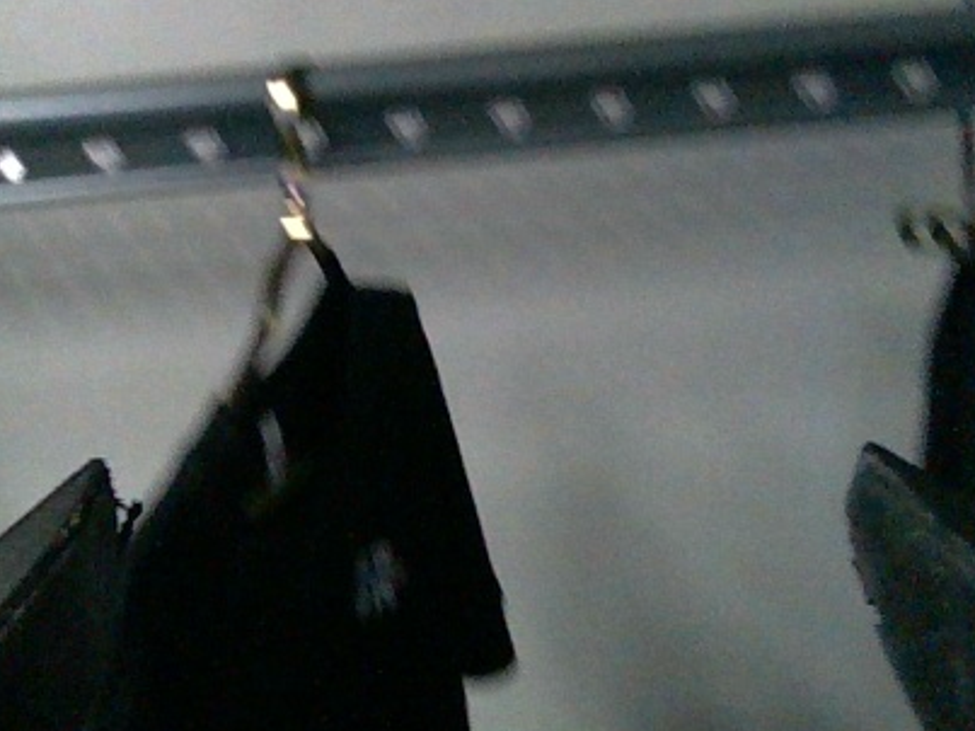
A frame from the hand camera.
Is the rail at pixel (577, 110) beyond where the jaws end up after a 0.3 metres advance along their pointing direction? Yes.
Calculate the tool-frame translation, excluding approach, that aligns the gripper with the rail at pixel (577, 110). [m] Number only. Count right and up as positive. [0.091, -0.114]
